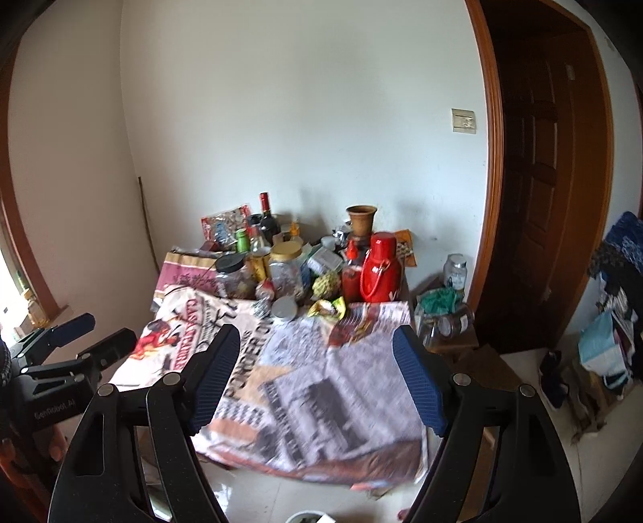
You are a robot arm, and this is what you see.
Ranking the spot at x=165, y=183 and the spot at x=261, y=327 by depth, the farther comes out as the spot at x=165, y=183.
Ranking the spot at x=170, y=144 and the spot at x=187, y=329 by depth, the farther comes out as the spot at x=170, y=144.
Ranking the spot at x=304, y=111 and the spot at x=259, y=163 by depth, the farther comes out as the spot at x=259, y=163.
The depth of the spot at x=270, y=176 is 81.6 cm.
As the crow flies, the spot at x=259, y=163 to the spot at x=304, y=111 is 23.9 cm.
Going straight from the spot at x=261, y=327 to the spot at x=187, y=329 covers 21.3 cm.
